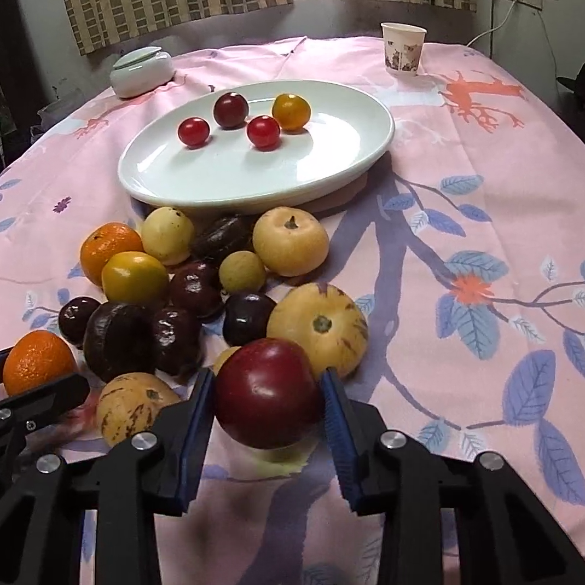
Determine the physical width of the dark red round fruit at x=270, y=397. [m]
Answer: The dark red round fruit at x=270, y=397: about 0.036 metres.
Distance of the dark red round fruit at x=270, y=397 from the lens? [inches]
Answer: The camera is 4.1 inches from the dark red round fruit at x=270, y=397.
